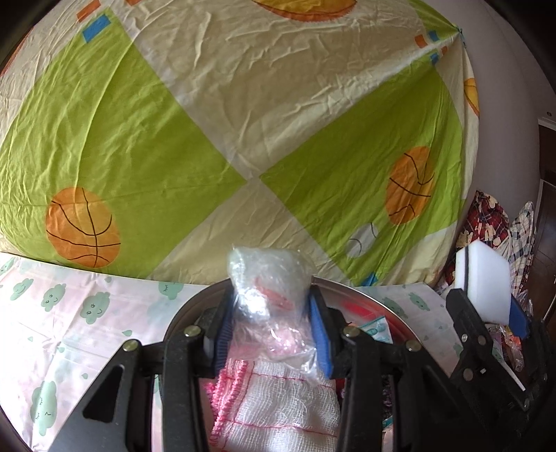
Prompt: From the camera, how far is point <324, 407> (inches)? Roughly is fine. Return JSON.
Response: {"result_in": 5}

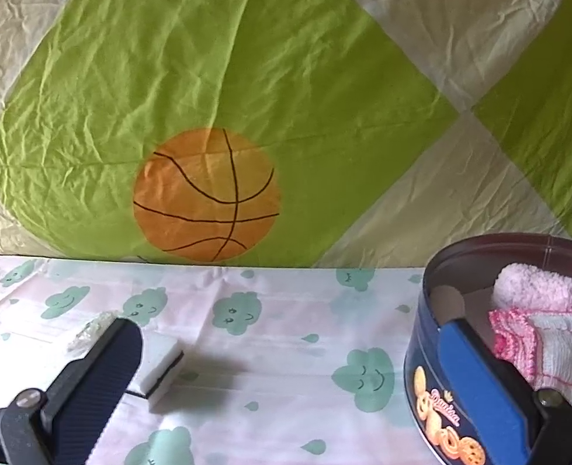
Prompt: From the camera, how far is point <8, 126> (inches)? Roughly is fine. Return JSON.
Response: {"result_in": 12}

